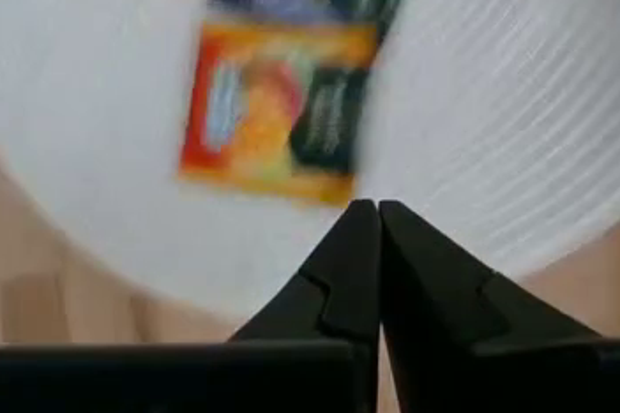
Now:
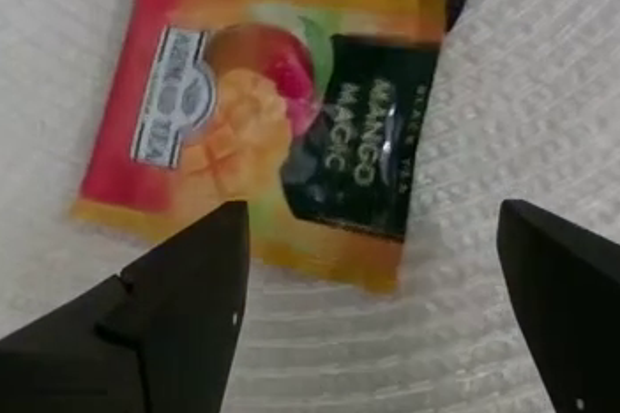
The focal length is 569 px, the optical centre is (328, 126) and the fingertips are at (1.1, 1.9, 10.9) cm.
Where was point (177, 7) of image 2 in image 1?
[223, 48]
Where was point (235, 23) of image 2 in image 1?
[256, 56]
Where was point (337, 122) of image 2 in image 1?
[315, 113]
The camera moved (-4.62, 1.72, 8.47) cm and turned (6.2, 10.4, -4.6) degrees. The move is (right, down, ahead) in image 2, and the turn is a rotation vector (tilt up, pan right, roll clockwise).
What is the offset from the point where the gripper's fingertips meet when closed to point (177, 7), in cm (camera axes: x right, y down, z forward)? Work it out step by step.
Match in image 1: (223, 48)
Lens distortion: small
With the camera's turn undone = (223, 48) rotated by (-6.2, -10.4, 4.6) degrees = (117, 95)
Shift in y = 95 - 7 = 88 px
Pixels from centre = 95 - 126 = -31 px
Depth = (focal length · move down - pixels from centre · move ahead) / shift = (569 · 1.72 - (-31) · 8.47) / 88 = (978.68 - (-262.57)) / 88 = 1241.25 / 88 = 14.1 cm
Right of the camera = (x - centre x) · depth / focal length = (177 - 328) · 14.1 / 569 = -3.7 cm
Down from the camera = (y - centre y) · depth / focal length = (7 - 126) · 14.1 / 569 = -2.9 cm
Offset = (right, down, depth) - fingertips = (-3.7, -2.9, 14.1) - (1.1, 1.9, 10.9) = (-4.8, -4.8, 3.2) cm
Between the fingers? no
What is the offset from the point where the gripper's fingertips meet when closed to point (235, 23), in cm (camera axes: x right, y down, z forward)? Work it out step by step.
Match in image 1: (256, 56)
Lens distortion: small
With the camera's turn undone = (256, 56) rotated by (-6.2, -10.4, 4.6) degrees = (152, 107)
Shift in y = 107 - 23 = 84 px
Pixels from centre = 107 - 126 = -19 px
Depth = (focal length · move down - pixels from centre · move ahead) / shift = (569 · 1.72 - (-19) · 8.47) / 84 = (978.68 - (-160.93)) / 84 = 1139.61 / 84 = 13.6 cm
Right of the camera = (x - centre x) · depth / focal length = (235 - 328) · 13.6 / 569 = -2.2 cm
Down from the camera = (y - centre y) · depth / focal length = (23 - 126) · 13.6 / 569 = -2.5 cm
Offset = (right, down, depth) - fingertips = (-2.2, -2.5, 13.6) - (1.1, 1.9, 10.9) = (-3.3, -4.4, 2.7) cm
Between the fingers? no
